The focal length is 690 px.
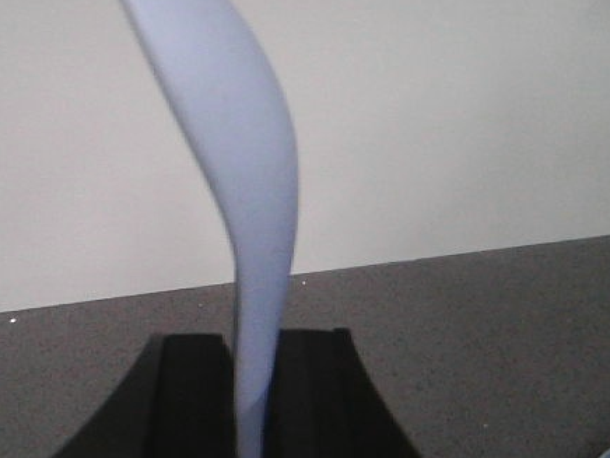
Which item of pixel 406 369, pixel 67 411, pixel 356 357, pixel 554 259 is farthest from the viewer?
pixel 554 259

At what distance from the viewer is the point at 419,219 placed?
746mm

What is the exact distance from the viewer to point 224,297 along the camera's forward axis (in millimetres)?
701

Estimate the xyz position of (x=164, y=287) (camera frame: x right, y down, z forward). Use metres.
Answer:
(-0.146, 0.062, 0.712)

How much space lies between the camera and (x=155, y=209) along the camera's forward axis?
67.1 cm

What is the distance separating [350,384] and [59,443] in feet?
1.549

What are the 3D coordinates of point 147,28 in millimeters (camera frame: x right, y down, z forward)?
(-19, -25, 84)

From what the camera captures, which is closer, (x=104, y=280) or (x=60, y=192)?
(x=60, y=192)

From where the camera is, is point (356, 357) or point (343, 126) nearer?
point (356, 357)

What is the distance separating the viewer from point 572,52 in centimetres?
70.2

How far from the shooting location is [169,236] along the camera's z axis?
687 millimetres

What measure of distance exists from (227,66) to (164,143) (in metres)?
0.570

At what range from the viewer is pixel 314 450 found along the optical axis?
0.295 feet

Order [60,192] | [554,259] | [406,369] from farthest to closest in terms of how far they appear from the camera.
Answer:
1. [554,259]
2. [60,192]
3. [406,369]

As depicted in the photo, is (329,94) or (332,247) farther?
(332,247)

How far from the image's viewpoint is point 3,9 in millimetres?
563

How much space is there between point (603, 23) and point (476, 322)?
31.9cm

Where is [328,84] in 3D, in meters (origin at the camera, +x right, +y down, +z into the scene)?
(0.022, -0.137, 0.657)

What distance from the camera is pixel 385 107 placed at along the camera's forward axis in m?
0.681

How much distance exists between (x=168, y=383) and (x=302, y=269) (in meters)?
0.641

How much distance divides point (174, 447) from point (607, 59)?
730 mm

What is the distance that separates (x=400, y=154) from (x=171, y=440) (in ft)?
2.095

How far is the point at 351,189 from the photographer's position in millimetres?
712
